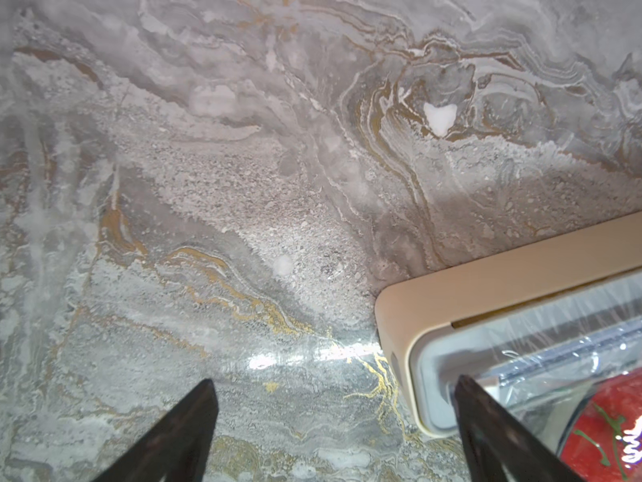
Along the camera's viewing axis, point (400,79) is fifteen centimetres out.
The camera is separated from point (70,321) by sixteen centimetres.
Measured from the camera, point (180,462) is eight centimetres away.
From the viewpoint of this photo, point (287,85) is fifteen centimetres away.
